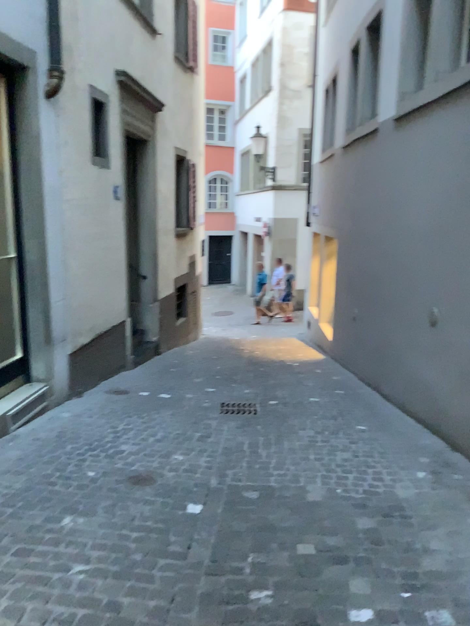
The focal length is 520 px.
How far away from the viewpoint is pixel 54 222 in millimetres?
4570

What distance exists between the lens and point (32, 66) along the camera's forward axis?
4195 millimetres

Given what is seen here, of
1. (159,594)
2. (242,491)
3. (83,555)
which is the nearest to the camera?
(159,594)

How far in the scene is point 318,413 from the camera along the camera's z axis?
4.93m

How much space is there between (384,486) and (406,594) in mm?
1140

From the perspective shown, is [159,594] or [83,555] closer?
[159,594]

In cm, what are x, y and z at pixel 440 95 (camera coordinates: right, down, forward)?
(166, -169, 416)

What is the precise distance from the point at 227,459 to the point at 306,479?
2.01 ft

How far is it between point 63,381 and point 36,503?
2.09 metres

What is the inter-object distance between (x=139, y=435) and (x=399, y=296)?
275 cm

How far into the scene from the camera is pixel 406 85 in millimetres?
4727

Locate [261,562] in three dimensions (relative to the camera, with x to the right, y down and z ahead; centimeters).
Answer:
(13, 118, 238)

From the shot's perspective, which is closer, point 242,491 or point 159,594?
point 159,594

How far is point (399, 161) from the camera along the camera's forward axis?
4.98 meters

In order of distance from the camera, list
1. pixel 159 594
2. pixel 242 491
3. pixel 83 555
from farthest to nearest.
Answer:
pixel 242 491 > pixel 83 555 > pixel 159 594

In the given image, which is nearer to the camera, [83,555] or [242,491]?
[83,555]

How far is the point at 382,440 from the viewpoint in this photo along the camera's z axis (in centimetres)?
416

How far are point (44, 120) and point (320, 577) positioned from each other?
13.2 feet

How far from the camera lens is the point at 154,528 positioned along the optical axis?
2664mm

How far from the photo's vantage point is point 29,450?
364 cm

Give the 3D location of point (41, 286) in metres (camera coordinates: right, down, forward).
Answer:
(-1.69, -0.18, 4.54)

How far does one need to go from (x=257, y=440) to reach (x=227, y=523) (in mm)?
1404

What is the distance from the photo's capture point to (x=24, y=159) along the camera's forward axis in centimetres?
427
